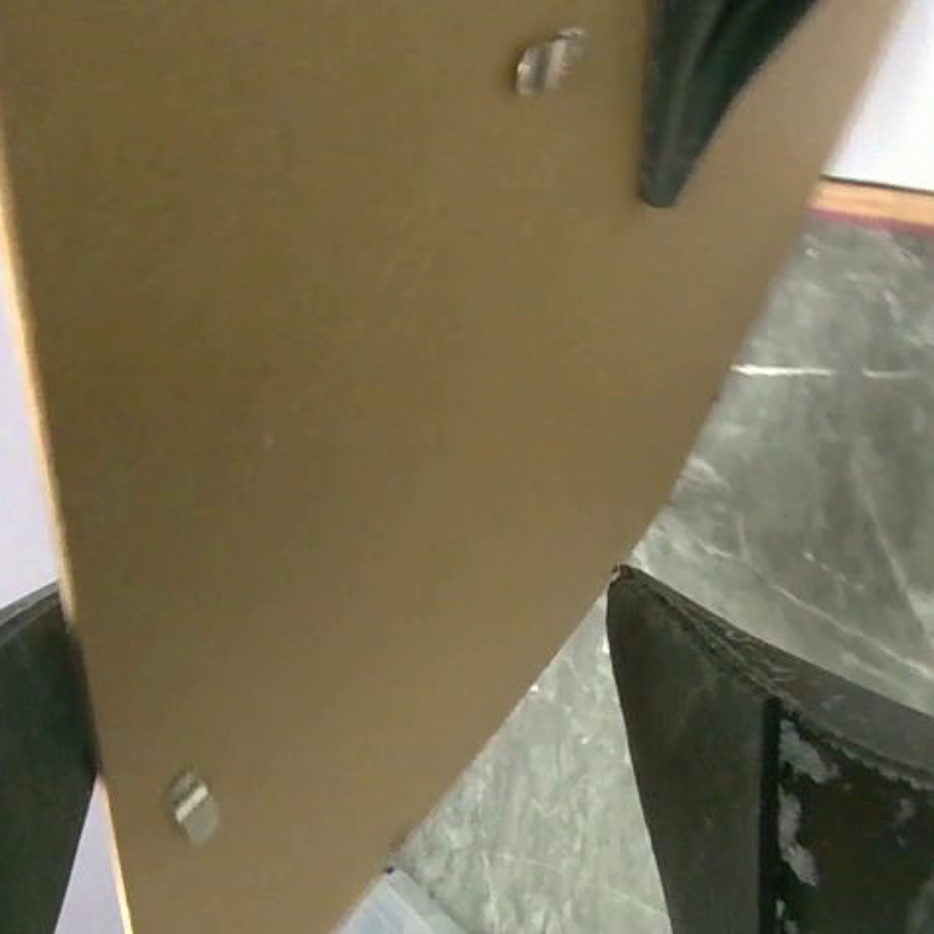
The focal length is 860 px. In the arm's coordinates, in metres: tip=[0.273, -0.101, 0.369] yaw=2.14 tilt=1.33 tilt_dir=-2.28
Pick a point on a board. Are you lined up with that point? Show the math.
Board: pixel (357, 396)
Where the gripper would land if lowered vertically: (366, 580)
Offset right in the picture ≈ 0.018 m
Offset up in the picture ≈ 0.024 m
Picture right, in the arm's axes = (cos(yaw), sin(yaw)) = (cos(2.14), sin(2.14)) = (-0.539, 0.842)
Picture up, in the arm's axes = (-sin(yaw), cos(yaw)) = (-0.842, -0.539)
Move = offset right × picture right + offset up × picture up = 0.018 × (-0.539, 0.842) + 0.024 × (-0.842, -0.539) = (-0.030, 0.002) m
Goal = tip + move = (0.273, -0.101) + (-0.030, 0.002) = (0.243, -0.099) m
Distance to move = √((-0.030)² + 0.002²) = 0.030 m
Lined up (within 0.02 m)? 0.030 ≥ 0.02, so no
